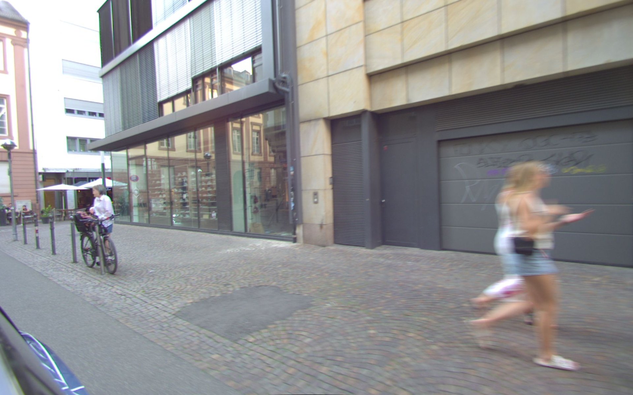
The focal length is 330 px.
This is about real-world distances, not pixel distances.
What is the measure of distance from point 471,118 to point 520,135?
2.92 ft

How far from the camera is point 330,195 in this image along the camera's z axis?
8.19 meters

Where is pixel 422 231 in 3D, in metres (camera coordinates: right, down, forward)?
(2.41, 0.75, 7.17)

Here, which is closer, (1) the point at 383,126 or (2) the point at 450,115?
(2) the point at 450,115

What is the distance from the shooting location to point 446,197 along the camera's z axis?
6.95 meters

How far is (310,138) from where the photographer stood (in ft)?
27.1

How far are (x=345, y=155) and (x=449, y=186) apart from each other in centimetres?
248

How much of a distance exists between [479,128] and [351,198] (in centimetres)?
309

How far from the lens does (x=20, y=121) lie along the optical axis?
23.0 meters

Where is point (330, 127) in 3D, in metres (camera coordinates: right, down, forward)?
(0.46, -1.68, 8.23)

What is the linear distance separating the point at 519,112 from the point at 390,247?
364 cm

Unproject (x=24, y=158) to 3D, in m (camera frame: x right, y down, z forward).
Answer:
(-20.16, -2.60, 23.12)

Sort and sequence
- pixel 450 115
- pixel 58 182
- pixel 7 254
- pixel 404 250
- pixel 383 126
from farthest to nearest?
pixel 58 182 → pixel 7 254 → pixel 383 126 → pixel 404 250 → pixel 450 115

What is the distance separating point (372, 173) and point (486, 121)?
2458 mm

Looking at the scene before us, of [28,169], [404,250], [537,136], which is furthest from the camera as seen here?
[28,169]

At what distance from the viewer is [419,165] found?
7.18 meters

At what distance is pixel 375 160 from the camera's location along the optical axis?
7.68 m

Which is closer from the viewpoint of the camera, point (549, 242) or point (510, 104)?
point (549, 242)

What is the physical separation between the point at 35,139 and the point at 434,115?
28.0m

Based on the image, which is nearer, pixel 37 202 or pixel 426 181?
pixel 426 181

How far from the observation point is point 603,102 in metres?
5.20

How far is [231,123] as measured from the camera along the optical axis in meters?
10.7

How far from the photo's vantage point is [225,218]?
1078 cm
